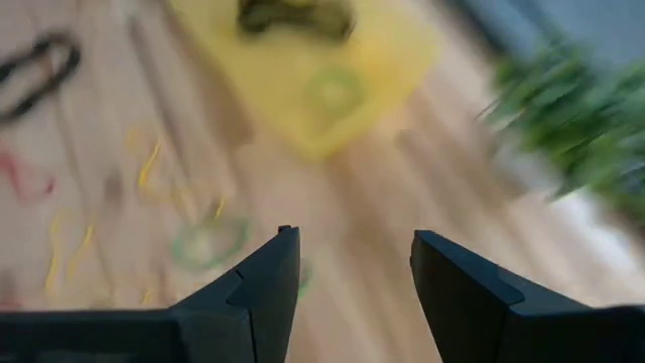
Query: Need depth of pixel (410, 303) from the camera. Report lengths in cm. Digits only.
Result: 30.3
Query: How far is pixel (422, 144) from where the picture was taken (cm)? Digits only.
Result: 36.7
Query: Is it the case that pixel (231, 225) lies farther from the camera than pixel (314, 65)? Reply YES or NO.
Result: NO
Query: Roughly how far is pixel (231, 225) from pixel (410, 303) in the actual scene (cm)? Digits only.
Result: 18.5
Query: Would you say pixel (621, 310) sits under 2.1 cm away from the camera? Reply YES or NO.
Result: NO
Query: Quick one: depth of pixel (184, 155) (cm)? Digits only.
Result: 34.2
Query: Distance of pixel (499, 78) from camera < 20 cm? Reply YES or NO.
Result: NO
